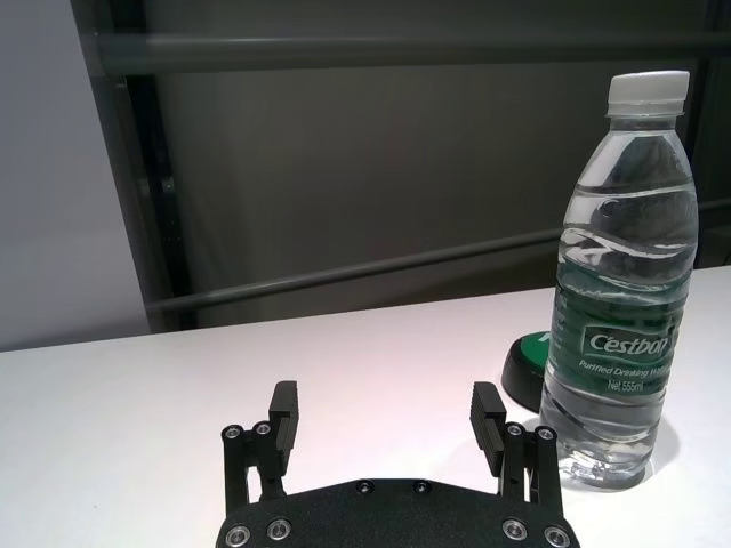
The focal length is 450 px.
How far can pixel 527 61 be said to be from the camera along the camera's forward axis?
791mm

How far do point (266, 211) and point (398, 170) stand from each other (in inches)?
11.42

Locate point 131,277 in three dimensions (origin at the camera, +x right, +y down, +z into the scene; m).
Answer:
(-0.266, 0.005, 0.515)

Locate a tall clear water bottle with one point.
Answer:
(621, 287)

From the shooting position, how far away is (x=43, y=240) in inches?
18.59

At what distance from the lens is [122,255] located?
0.503 meters

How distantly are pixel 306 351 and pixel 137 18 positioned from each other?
0.638m

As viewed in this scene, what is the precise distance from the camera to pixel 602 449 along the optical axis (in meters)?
0.250

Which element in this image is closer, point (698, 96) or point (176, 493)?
point (176, 493)

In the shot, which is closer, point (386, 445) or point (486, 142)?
point (386, 445)

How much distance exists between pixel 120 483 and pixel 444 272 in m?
0.898

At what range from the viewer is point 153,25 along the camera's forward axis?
2.360 ft

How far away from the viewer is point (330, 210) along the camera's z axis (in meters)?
0.940

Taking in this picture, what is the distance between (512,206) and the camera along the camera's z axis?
3.539 ft

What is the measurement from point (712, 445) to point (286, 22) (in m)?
0.824

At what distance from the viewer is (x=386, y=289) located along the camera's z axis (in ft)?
3.482

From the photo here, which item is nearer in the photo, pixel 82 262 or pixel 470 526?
pixel 470 526

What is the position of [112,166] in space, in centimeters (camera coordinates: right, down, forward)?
(-26.8, -11.5, 47.7)
